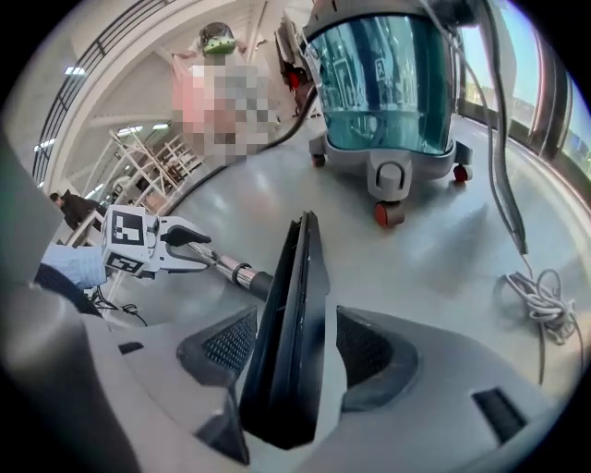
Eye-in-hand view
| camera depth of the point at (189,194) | 92.0 centimeters |
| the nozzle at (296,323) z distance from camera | 8.7 centimeters |
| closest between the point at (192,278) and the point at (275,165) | the point at (192,278) |
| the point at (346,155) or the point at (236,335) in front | the point at (236,335) |
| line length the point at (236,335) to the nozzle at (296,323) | 4.0 centimeters |
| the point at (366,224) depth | 23.9 centimeters |
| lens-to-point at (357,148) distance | 21.5 centimeters |
